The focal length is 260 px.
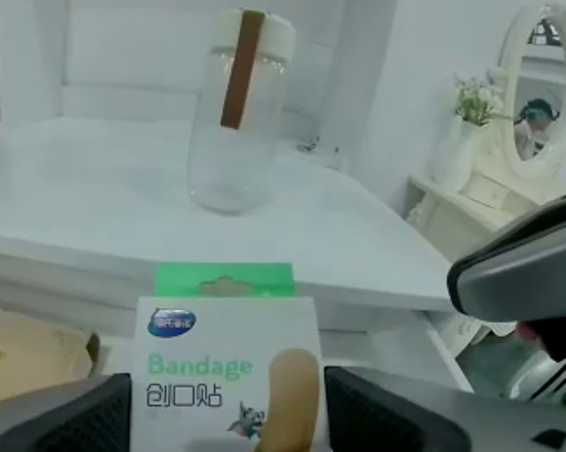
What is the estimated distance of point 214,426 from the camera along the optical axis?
7.9 centimetres

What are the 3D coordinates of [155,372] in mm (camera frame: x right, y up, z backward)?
(-47, -56, -83)

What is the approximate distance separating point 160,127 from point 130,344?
495 mm

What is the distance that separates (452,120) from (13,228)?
102.4 centimetres

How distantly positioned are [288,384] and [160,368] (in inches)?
2.00

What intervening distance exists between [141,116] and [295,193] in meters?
0.535

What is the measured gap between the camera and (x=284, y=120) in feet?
2.335

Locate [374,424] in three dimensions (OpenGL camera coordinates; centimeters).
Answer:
(3.1, -6.1, -7.1)

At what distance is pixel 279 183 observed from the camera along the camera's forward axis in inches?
14.11

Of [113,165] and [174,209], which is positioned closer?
[174,209]

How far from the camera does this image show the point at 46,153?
262 millimetres

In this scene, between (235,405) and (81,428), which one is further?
(235,405)

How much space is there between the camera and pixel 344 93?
598 mm

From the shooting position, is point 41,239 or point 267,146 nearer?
point 41,239

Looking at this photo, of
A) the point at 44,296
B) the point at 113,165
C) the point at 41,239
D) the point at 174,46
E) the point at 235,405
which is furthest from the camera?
the point at 174,46

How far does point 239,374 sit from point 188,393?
0.021 metres

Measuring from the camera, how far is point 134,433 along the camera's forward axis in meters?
0.069

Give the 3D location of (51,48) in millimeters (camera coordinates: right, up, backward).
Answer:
(-520, 453, -420)

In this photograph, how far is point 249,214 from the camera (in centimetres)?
24.6

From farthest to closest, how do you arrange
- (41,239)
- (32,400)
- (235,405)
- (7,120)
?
(7,120) → (41,239) → (235,405) → (32,400)

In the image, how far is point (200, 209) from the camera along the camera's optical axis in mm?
226

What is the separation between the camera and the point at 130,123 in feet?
1.757

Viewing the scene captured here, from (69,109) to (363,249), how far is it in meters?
0.781
